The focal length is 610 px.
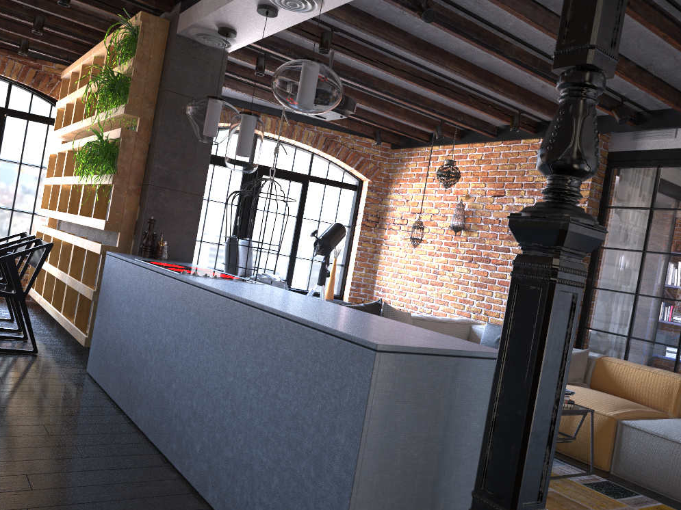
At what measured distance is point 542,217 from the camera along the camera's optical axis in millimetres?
1625

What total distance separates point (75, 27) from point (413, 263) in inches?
169

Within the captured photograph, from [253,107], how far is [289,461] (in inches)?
234

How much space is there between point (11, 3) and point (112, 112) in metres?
1.66

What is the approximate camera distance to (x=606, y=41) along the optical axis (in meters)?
1.66

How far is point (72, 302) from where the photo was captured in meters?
5.02

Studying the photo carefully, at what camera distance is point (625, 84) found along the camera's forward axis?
4611 millimetres

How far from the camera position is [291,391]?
6.65 ft

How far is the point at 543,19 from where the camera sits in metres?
3.58

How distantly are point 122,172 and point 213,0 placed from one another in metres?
1.35

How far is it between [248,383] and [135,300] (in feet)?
4.87

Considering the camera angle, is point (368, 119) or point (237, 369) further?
point (368, 119)

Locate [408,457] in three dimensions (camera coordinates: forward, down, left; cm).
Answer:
(181, 61, -21)

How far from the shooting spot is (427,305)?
6.97 metres

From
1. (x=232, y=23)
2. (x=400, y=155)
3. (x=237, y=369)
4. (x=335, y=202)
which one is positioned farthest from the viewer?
(x=335, y=202)

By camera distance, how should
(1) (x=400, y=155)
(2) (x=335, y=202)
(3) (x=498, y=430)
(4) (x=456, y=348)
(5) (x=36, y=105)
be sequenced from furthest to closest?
1. (2) (x=335, y=202)
2. (5) (x=36, y=105)
3. (1) (x=400, y=155)
4. (4) (x=456, y=348)
5. (3) (x=498, y=430)

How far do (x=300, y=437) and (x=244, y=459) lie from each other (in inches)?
15.2

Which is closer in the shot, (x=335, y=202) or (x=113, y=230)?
(x=113, y=230)

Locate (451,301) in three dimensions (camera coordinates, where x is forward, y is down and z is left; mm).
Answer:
(6686, 510, -1222)

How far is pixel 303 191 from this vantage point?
7852 mm

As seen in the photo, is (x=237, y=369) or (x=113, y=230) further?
(x=113, y=230)

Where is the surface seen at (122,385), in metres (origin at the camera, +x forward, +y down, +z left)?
(3.45, 0.74, 1.24)

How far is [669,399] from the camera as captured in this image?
4.34 m
